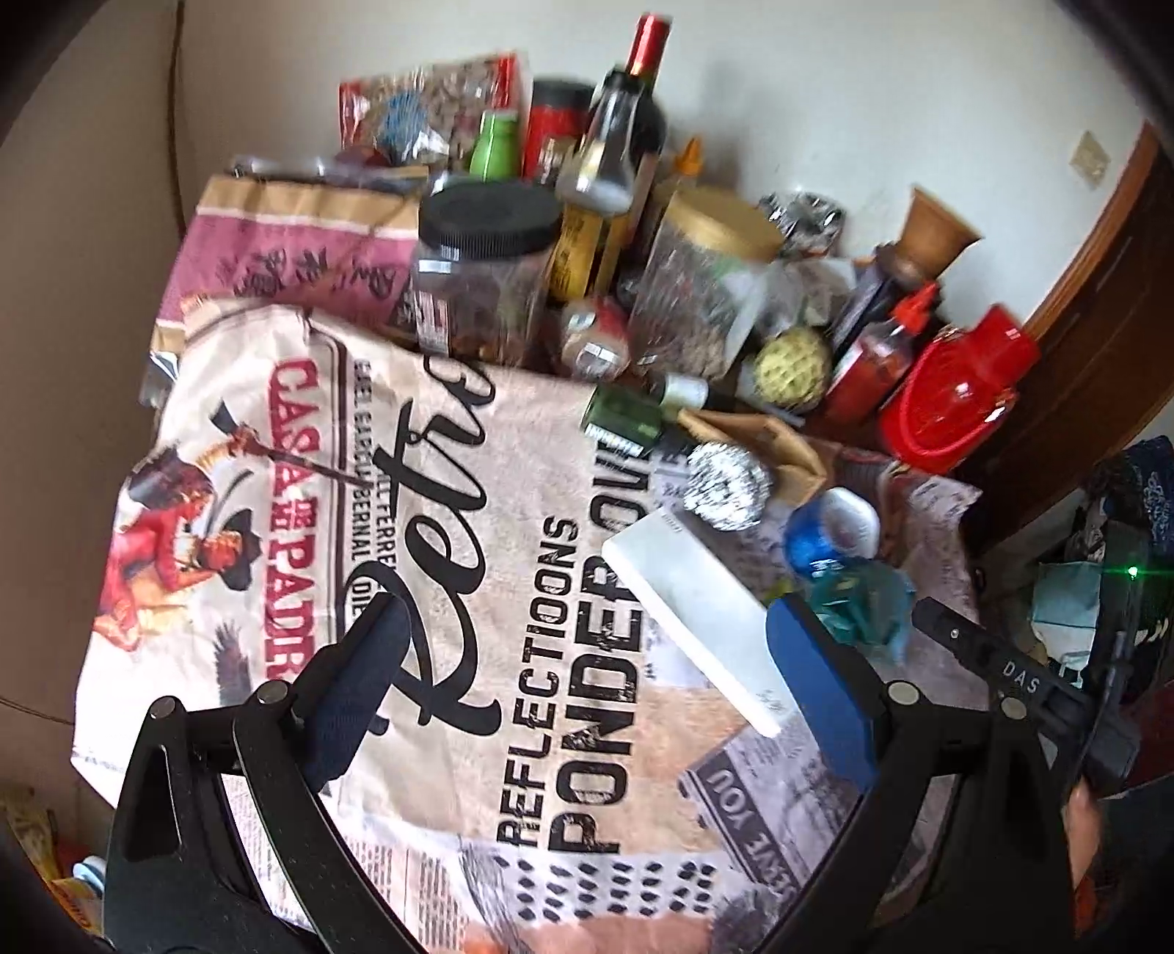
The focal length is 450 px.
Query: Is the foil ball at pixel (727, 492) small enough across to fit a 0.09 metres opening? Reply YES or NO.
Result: YES
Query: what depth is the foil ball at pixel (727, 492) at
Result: 0.280 metres
